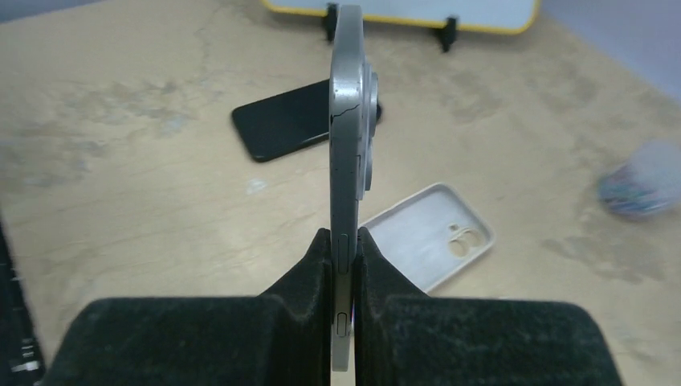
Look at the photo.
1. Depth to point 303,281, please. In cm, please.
Approx. 8.7cm
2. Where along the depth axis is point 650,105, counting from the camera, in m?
Approx. 0.445m
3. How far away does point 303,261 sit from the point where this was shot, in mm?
Approx. 103mm
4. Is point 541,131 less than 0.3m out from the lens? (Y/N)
N
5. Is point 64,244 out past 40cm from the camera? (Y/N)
N
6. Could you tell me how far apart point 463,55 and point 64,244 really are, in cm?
Approx. 46.9cm
